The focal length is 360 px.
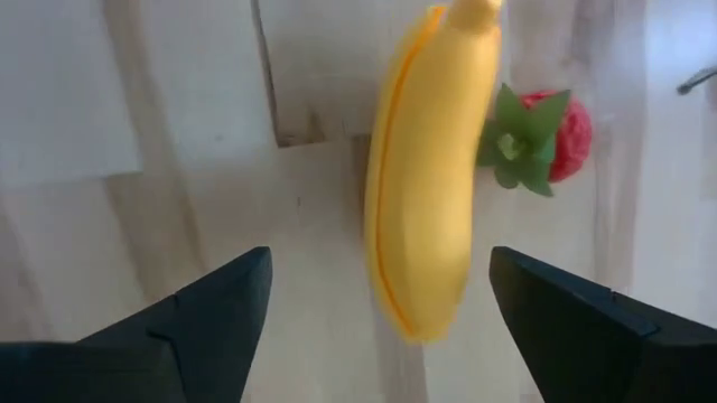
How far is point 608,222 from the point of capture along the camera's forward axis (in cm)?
15.3

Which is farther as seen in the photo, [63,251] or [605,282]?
[605,282]

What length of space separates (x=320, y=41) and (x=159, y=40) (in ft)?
0.162

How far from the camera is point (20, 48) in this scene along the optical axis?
10.5cm

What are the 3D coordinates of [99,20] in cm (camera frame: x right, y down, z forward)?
(-7.6, -5.4, 10.6)

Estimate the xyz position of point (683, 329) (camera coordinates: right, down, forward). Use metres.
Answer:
(0.055, 0.021, 0.061)

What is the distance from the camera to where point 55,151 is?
11.2 cm

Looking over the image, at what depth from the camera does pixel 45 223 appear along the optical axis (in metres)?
0.116

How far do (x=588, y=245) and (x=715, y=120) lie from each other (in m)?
0.073

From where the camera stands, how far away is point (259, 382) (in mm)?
142

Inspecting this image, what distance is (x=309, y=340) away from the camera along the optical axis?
0.142 meters

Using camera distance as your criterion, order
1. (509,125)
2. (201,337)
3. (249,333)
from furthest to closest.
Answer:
(509,125) → (249,333) → (201,337)

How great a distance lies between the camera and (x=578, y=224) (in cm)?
15.1

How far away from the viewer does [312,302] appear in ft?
0.454

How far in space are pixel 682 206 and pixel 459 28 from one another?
144 mm

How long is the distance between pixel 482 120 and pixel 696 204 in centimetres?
13.3

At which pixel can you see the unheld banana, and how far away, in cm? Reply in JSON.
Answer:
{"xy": [431, 178], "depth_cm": 9.7}

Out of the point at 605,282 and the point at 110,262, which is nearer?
the point at 110,262
